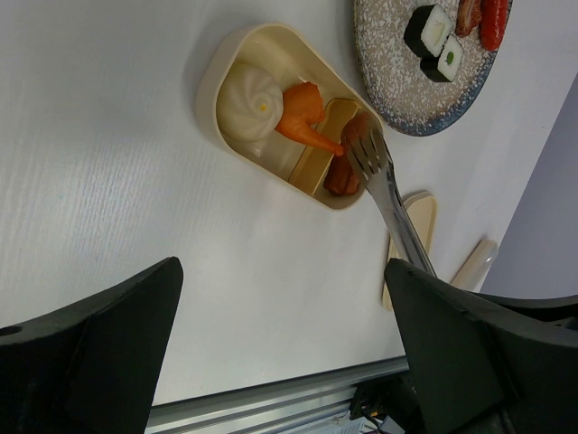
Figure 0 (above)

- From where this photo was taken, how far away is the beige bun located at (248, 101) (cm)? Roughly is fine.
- The beige bun located at (248, 101) sits about 26cm away.
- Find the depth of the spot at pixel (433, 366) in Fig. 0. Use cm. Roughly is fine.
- The depth is 10cm.
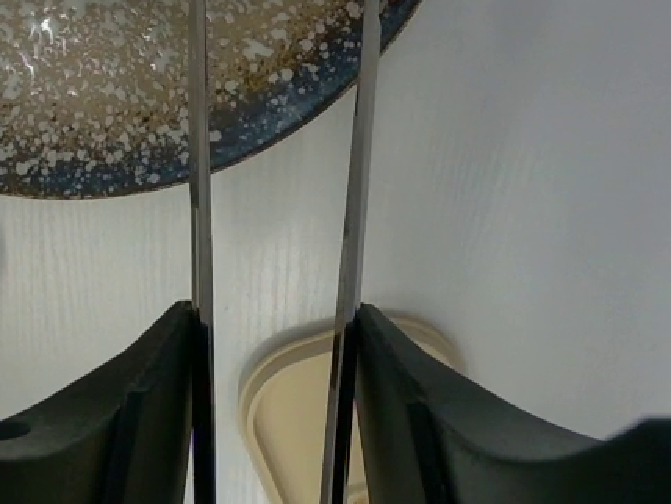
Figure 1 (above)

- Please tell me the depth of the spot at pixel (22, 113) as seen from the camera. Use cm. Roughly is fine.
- Around 21cm.
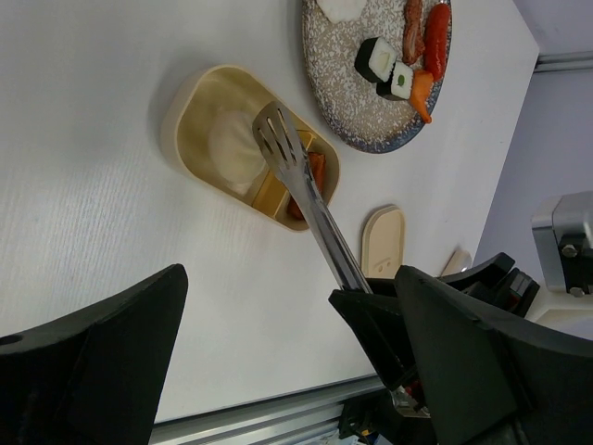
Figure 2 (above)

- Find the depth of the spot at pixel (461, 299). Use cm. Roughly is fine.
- It's about 10cm away.
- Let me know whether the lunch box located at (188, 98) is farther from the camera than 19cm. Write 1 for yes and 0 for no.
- 1
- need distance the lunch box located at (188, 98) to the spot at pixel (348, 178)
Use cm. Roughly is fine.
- Estimated: 25cm.
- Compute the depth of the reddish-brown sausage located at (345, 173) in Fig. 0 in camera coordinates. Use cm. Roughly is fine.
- Looks like 36cm.
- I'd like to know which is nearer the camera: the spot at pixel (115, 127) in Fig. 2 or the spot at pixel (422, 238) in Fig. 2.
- The spot at pixel (115, 127) in Fig. 2.
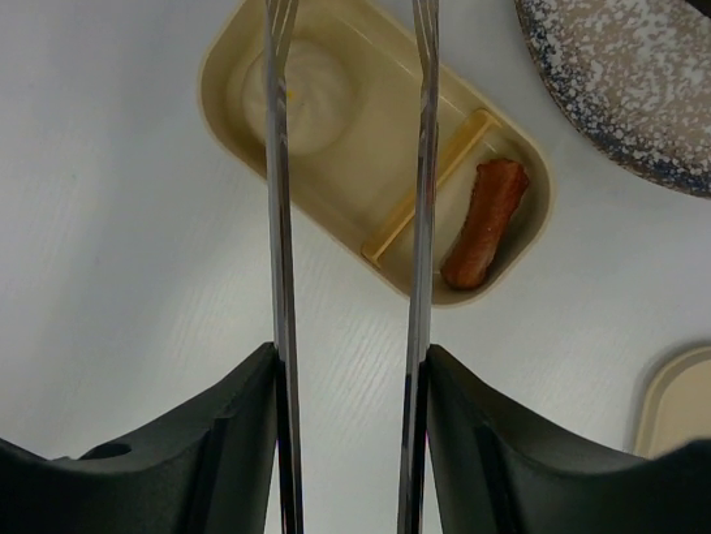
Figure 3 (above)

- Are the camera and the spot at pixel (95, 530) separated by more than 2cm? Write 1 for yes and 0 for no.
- 1
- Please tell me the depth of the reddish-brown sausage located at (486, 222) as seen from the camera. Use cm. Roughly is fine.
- The camera is 27cm from the reddish-brown sausage located at (486, 222).
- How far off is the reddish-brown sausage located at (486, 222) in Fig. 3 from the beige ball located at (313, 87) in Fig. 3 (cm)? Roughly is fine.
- Approximately 11cm.
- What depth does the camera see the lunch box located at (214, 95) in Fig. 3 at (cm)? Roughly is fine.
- Roughly 27cm.
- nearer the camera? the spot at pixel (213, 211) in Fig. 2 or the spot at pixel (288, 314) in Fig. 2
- Looks like the spot at pixel (213, 211) in Fig. 2.
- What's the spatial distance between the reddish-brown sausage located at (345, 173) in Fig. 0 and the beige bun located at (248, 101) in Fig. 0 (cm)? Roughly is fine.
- I get 14cm.
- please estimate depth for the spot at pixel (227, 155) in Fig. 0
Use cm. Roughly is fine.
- I'd estimate 30cm.
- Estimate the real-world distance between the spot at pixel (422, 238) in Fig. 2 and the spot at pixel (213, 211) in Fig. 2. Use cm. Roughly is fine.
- approx 40cm
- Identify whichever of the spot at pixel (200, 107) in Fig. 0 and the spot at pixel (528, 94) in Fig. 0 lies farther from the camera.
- The spot at pixel (528, 94) in Fig. 0 lies farther out.
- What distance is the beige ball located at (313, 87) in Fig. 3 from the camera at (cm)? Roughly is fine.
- About 26cm.
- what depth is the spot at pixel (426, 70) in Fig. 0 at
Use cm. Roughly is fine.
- Its depth is about 40cm.
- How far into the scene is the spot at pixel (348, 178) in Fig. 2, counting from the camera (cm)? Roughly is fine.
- I'd estimate 47cm.
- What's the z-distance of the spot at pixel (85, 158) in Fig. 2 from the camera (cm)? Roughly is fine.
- It's roughly 28cm from the lens.
